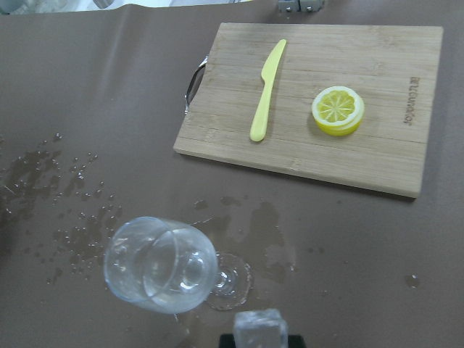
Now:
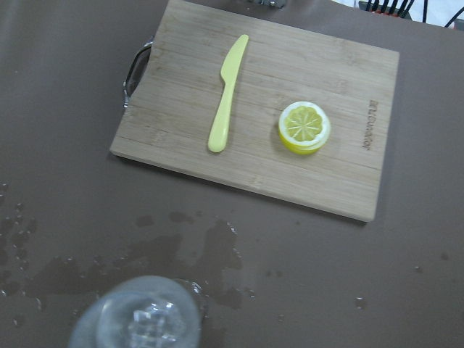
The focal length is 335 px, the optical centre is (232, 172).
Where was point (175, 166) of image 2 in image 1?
[224, 157]
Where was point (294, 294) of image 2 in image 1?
[336, 269]
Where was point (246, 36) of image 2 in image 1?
[284, 40]
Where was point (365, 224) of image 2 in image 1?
[413, 200]
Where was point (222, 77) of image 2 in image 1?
[262, 78]
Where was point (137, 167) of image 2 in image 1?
[195, 161]
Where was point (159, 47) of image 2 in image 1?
[212, 63]
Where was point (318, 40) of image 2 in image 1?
[354, 30]
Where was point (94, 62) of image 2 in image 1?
[164, 84]
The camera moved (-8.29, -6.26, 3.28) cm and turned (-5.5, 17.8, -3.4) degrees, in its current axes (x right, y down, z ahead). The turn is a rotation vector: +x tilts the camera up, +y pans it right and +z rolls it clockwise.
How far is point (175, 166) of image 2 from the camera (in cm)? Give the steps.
Same point in image 1: (224, 157)
Lens distortion: small
With the camera's turn undone = (224, 157) rotated by (5.5, -17.8, 3.4) degrees = (117, 119)
Disparity in x = 117 − 175 = -58 px
Pixels from centre = 117 − 232 = -115 px
Depth = (focal length × move right − pixels from centre × move ahead) ÷ disparity = (335 × (-8.29) − (-115) × 3.28) ÷ (-58) = (-2777.15 − (-377.2)) ÷ (-58) = -2399.95 ÷ (-58) = 41.4 cm
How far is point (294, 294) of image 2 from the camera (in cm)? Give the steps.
Same point in image 1: (336, 269)
Lens distortion: small
With the camera's turn undone = (336, 269) rotated by (5.5, -17.8, 3.4) degrees = (223, 234)
Disparity in x = 223 − 294 = -71 px
Pixels from centre = 223 − 232 = -9 px
Depth = (focal length × move right − pixels from centre × move ahead) ÷ disparity = (335 × (-8.29) − (-9) × 3.28) ÷ (-71) = (-2777.15 − (-29.52)) ÷ (-71) = -2747.63 ÷ (-71) = 38.7 cm
